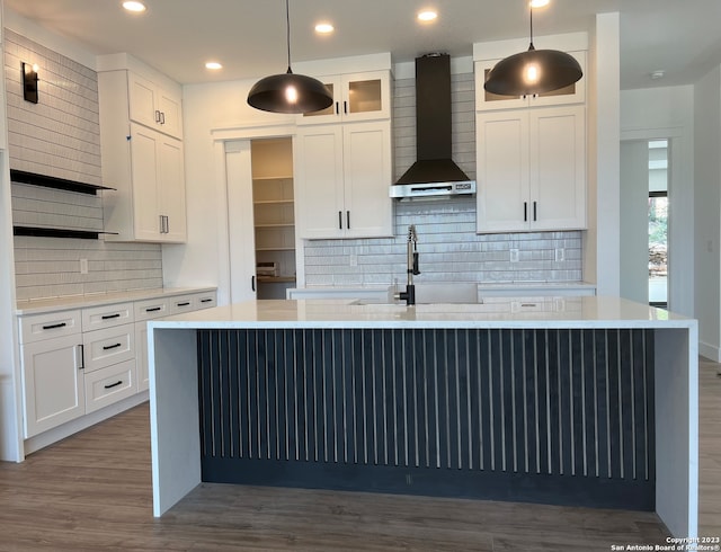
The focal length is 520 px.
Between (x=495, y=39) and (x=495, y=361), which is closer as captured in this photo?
(x=495, y=361)

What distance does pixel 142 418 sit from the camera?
4.04 m

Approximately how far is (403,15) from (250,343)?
2793 mm

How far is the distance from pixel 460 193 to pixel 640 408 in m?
2.50

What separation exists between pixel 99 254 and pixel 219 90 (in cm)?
205

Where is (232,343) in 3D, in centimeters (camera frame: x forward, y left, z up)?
(269, 66, -34)

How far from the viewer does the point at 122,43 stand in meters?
4.33

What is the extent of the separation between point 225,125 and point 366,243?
1.87 m

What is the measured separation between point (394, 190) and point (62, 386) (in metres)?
2.93

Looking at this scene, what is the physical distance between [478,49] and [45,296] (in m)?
4.05

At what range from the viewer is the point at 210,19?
3.95 metres

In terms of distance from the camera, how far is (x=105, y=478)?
2.88 m

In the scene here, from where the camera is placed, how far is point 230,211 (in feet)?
18.0

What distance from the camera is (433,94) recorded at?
4711 millimetres

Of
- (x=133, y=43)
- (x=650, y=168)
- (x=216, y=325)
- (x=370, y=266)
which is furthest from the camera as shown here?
(x=650, y=168)

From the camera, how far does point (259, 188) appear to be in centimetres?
677

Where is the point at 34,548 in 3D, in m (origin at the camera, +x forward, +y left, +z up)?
(2.18, 1.36, -1.13)

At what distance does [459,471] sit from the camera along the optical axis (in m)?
2.49

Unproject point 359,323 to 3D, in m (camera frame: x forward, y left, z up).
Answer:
(2.13, 0.00, -0.19)

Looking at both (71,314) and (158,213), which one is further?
(158,213)

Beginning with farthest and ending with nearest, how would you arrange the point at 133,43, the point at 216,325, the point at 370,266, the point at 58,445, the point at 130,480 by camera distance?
the point at 370,266 > the point at 133,43 > the point at 58,445 > the point at 130,480 > the point at 216,325

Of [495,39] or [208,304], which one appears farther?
[208,304]

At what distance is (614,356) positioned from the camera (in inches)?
91.0
